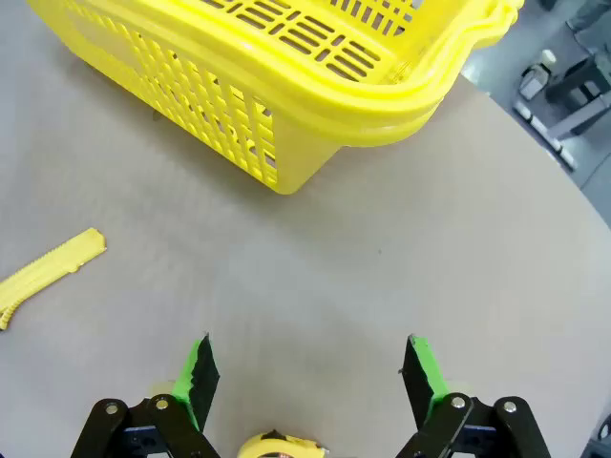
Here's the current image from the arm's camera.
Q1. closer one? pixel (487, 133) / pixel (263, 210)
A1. pixel (263, 210)

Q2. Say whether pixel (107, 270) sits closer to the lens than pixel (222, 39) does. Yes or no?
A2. no

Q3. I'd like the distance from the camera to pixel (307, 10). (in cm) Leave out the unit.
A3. 29.9

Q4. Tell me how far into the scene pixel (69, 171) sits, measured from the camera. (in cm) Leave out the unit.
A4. 24.4

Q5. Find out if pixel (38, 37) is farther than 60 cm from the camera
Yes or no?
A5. no

